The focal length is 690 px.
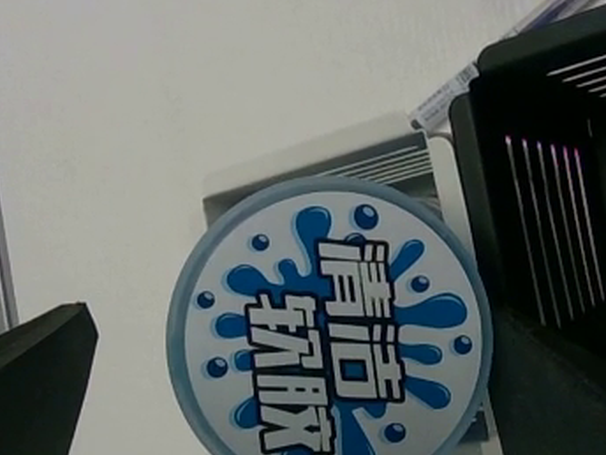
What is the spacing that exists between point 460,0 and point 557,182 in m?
0.098

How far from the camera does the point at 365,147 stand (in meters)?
0.170

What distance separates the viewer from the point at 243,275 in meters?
0.134

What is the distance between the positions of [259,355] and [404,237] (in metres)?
0.037

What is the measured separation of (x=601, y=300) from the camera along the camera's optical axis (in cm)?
21.5

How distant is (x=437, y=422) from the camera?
133 millimetres

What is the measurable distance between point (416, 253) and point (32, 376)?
75 millimetres

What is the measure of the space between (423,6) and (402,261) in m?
0.168

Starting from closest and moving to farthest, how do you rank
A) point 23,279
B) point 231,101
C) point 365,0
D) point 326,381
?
point 326,381 < point 365,0 < point 231,101 < point 23,279

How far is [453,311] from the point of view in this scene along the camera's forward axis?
13.6cm

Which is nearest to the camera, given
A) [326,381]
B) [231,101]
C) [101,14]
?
[326,381]

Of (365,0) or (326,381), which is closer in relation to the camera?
(326,381)

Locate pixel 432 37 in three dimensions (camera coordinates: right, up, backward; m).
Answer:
(0.051, 0.074, -0.270)

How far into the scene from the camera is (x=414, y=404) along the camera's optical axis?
134mm

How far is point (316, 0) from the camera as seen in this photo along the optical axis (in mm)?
301

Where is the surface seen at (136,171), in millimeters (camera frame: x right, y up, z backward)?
(-89, 30, -373)

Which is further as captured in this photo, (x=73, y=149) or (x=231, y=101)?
(x=73, y=149)

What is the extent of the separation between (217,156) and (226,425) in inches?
8.70

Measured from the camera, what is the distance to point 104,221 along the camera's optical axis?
1.282ft

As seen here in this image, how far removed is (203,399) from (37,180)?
33.3 centimetres

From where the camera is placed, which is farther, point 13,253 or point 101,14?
point 13,253

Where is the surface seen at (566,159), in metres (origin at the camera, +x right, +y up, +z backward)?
(0.080, 0.021, -0.208)

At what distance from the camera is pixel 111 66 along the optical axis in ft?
1.251
